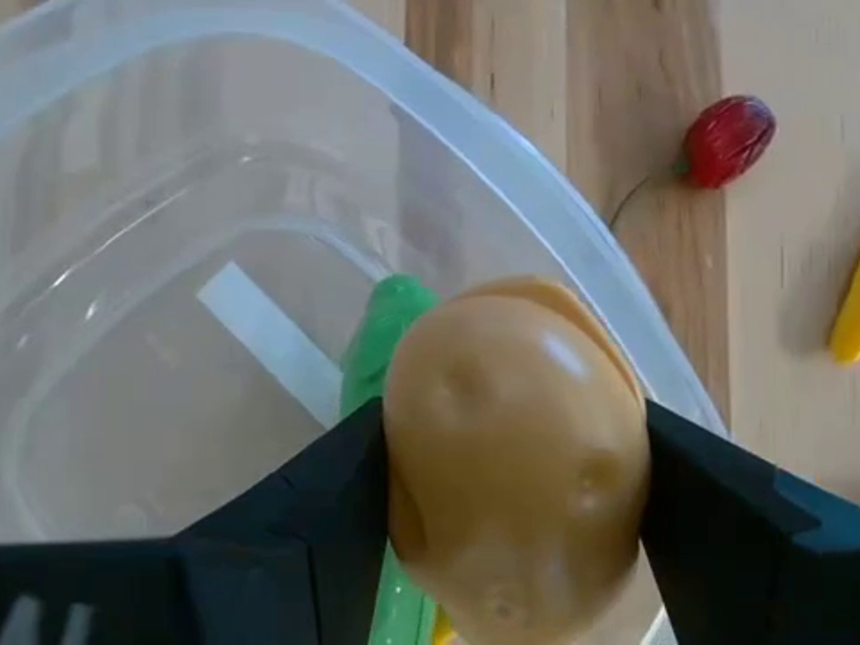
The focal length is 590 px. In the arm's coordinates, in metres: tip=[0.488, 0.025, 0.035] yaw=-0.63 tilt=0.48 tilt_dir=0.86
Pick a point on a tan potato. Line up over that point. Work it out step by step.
Tan potato: at (515, 404)
Spot straight below the gripper: (514, 423)
Offset right in the image ≈ -0.004 m
Offset up in the image ≈ 0.005 m
Image right, in the arm's axes = (cos(yaw), sin(yaw)) = (cos(-0.63), sin(-0.63)) = (0.808, -0.589)
Image up, in the arm's axes = (-sin(yaw), cos(yaw)) = (0.589, 0.808)
Move = offset right * image right + offset up * image up = -0.004 * (0.808, -0.589) + 0.005 * (0.589, 0.808) = (0.000, 0.006) m
New position = tip + move = (0.488, 0.025) + (0.000, 0.006) = (0.488, 0.031) m
Distance to move = sqrt(0.000^2 + 0.006^2) = 0.006 m
Lined up before moving (within 0.02 m)? 0.006 < 0.02, so yes
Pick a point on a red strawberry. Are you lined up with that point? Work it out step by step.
Red strawberry: at (730, 133)
Spot straight below the gripper: (514, 423)
Offset right in the image ≈ 0.056 m
Offset up in the image ≈ 0.068 m
Image right, in the arm's axes = (cos(yaw), sin(yaw)) = (cos(-0.63), sin(-0.63)) = (0.808, -0.589)
Image up, in the arm's axes = (-sin(yaw), cos(yaw)) = (0.589, 0.808)
Move = offset right * image right + offset up * image up = 0.056 * (0.808, -0.589) + 0.068 * (0.589, 0.808) = (0.085, 0.022) m
New position = tip + move = (0.488, 0.025) + (0.085, 0.022) = (0.573, 0.047) m
Distance to move = sqrt(0.085^2 + 0.022^2) = 0.088 m
Lined up (within 0.02 m)? 0.088 >= 0.02, so no
